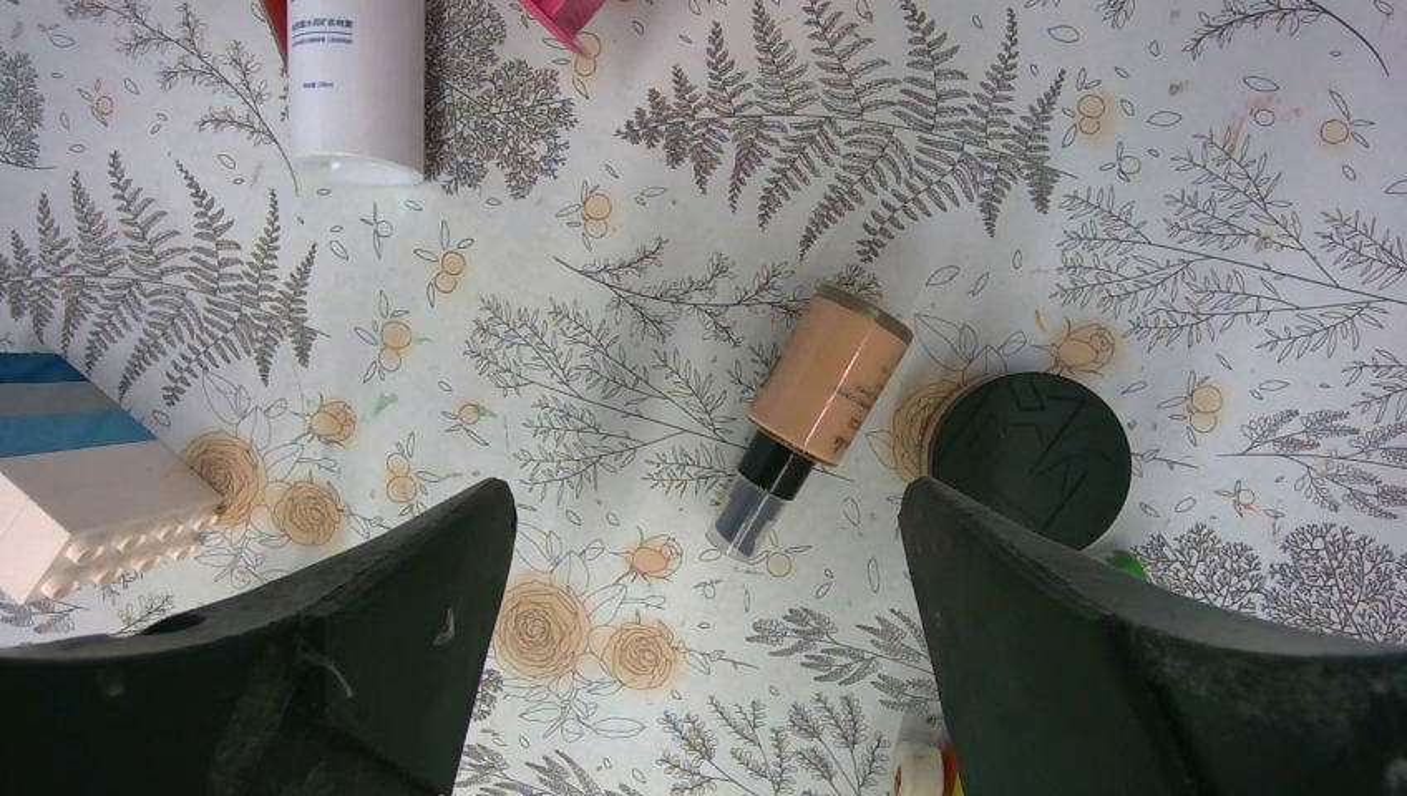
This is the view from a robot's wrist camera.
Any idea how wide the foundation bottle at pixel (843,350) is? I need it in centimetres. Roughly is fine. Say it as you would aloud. three centimetres
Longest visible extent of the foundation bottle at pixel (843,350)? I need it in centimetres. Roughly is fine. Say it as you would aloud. ten centimetres
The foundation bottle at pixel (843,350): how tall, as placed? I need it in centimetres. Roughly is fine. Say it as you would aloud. four centimetres
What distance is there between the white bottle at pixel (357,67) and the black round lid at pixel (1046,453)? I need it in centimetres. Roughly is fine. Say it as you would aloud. twenty-six centimetres
